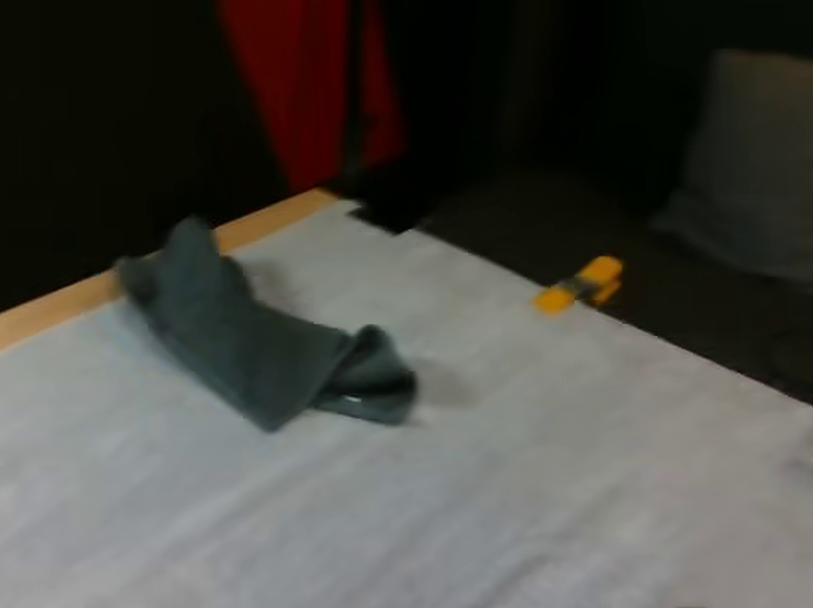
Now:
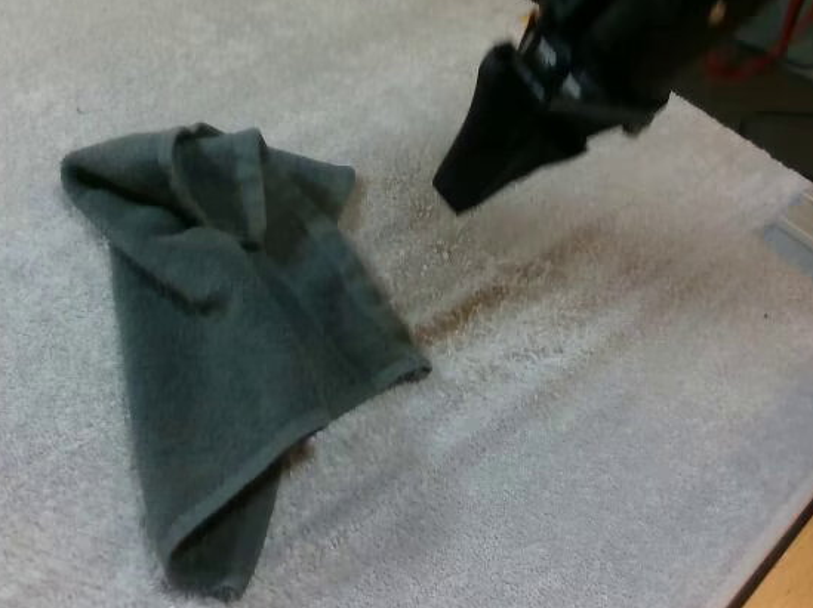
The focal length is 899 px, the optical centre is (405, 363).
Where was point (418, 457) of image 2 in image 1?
out of view
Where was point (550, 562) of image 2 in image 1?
out of view
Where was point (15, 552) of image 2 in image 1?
out of view
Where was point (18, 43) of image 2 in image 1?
[98, 387]
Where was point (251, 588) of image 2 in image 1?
out of view
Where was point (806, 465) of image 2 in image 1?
out of view
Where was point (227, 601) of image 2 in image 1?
out of view
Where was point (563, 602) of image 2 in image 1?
out of view
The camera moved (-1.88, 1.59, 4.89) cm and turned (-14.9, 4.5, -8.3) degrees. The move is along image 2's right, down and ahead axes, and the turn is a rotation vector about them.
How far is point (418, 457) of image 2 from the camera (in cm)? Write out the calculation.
Same point in image 1: out of view, so can't triangulate
Estimated depth ≈ 44.7 cm
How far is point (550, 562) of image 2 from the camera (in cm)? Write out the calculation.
Same point in image 1: out of view, so can't triangulate
Estimated depth ≈ 42.6 cm
